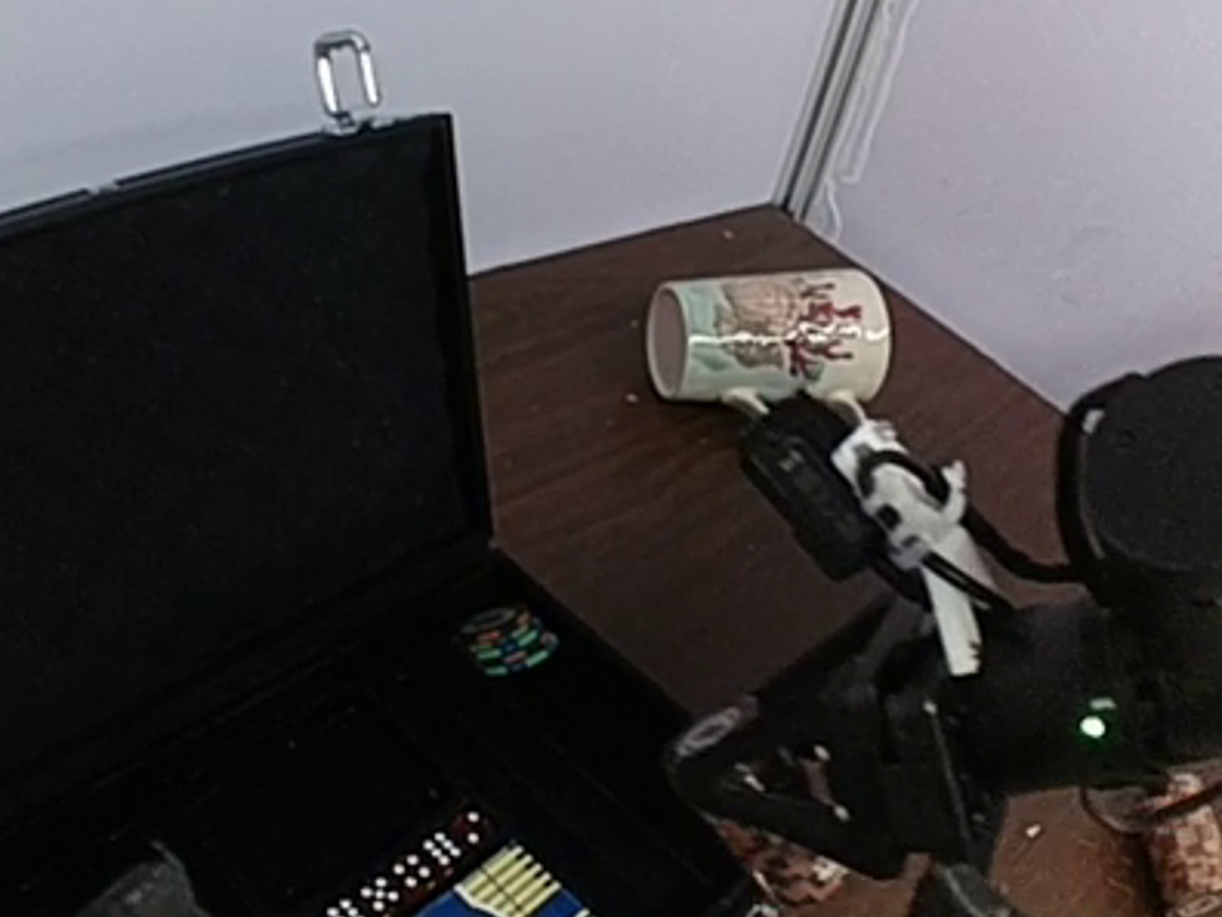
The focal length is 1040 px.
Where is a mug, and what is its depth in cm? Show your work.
Pixel: (739, 338)
Opposite edges: (646, 339), (889, 333)
Apparent span = √((889 - 646)² + (339 - 333)²) = 243 px
True span ≈ 15.8 cm
Depth = focal length × true span / apparent span = 1040 × 15.8 / 243 = 67.6 cm
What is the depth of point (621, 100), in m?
0.758
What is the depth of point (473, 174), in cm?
70.5
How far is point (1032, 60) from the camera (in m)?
0.764
